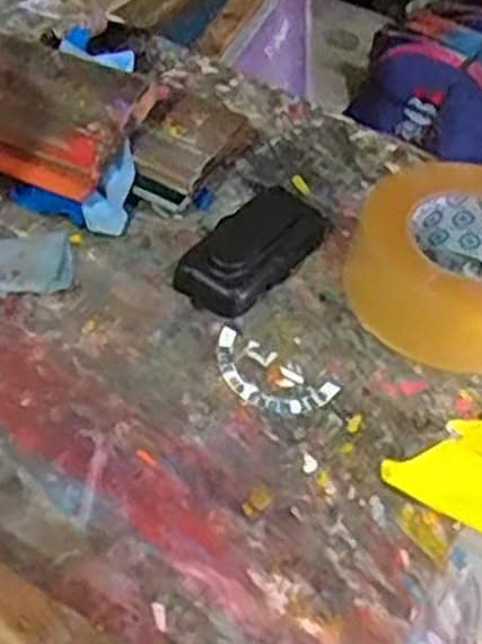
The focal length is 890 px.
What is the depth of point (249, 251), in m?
0.549
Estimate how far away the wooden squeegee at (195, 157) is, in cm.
60.5
